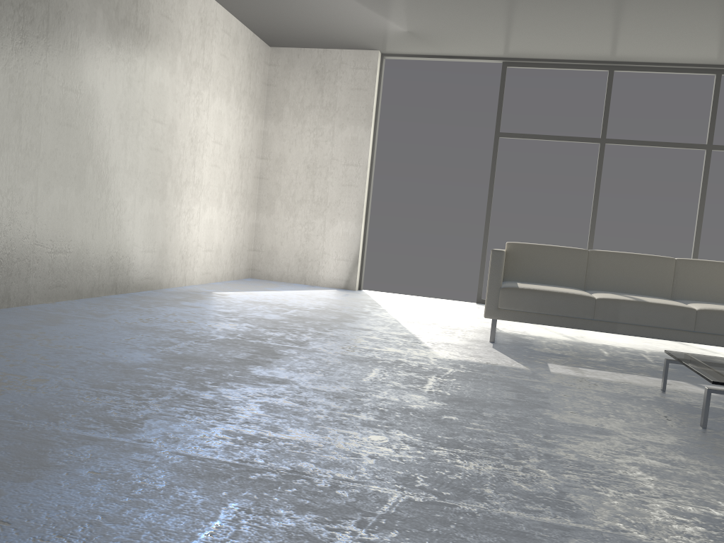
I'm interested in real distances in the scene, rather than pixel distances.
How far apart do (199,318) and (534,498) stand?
8.81 feet

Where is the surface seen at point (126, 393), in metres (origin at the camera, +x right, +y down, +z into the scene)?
(-0.79, 0.41, 2.11)

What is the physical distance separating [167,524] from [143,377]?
1181mm

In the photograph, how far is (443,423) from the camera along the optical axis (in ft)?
6.98

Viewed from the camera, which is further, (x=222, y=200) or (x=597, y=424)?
(x=222, y=200)

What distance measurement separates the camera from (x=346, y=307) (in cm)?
511

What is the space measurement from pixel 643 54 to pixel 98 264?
5025mm

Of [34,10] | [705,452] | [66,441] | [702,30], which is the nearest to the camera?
[66,441]

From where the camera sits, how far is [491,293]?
3.97 meters

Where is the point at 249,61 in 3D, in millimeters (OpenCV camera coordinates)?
(-1122, -2098, 6275)

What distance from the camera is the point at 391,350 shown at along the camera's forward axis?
3.38 metres

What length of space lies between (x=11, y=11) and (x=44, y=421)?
8.47 feet

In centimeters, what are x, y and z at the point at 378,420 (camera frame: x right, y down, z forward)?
(6, 50, 209)

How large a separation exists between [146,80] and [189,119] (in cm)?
68

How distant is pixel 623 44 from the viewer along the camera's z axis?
18.2ft

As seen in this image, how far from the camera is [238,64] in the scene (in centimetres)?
604

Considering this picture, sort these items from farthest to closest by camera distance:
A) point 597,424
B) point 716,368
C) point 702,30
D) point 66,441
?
point 702,30 → point 716,368 → point 597,424 → point 66,441

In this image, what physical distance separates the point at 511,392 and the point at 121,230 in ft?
10.1

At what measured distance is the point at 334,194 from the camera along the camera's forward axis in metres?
6.63

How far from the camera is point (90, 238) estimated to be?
417 cm

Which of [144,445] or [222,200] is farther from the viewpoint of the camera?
[222,200]

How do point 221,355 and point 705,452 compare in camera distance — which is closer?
point 705,452

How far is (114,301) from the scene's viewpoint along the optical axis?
4.18m
